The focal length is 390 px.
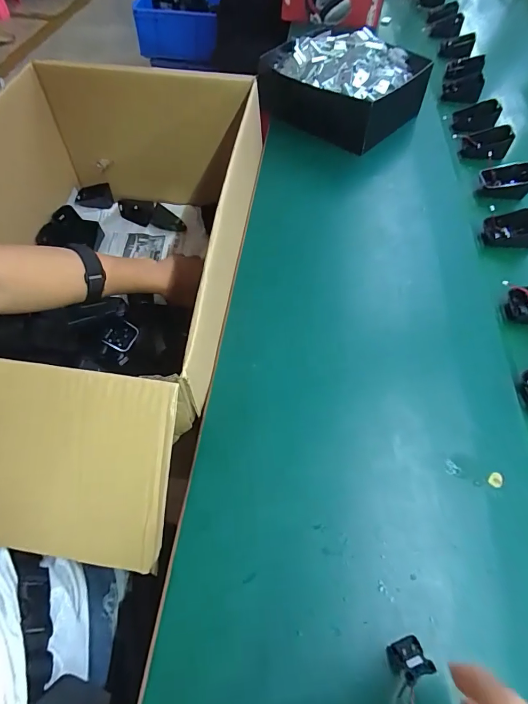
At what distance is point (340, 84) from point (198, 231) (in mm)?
357

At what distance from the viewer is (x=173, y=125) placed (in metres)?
0.626

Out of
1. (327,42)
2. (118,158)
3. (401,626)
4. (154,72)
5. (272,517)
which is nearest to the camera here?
(401,626)

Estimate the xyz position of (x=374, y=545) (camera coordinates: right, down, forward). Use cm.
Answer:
(8.6, 14.8, 33.3)

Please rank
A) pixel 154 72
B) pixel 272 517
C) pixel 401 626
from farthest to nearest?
pixel 154 72, pixel 272 517, pixel 401 626

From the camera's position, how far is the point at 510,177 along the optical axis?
557 millimetres

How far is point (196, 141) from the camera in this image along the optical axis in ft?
2.128

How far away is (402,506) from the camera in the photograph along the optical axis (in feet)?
1.141

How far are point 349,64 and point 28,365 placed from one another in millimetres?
636

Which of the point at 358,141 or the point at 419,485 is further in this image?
the point at 358,141

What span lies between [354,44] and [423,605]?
2.460ft

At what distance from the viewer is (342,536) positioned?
0.336m

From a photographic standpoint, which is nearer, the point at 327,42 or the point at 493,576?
the point at 493,576

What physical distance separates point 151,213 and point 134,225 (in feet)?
0.157

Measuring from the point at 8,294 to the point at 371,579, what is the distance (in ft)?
1.366

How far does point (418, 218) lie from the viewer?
512 mm

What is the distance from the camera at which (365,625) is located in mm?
308

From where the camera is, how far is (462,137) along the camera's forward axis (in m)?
0.618

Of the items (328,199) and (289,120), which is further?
(289,120)

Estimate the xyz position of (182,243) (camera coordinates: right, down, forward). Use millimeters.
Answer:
(-161, -216, 727)

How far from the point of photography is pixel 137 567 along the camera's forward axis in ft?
1.187

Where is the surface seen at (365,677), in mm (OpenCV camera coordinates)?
(68, 217, 298)

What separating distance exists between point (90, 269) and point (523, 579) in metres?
0.502
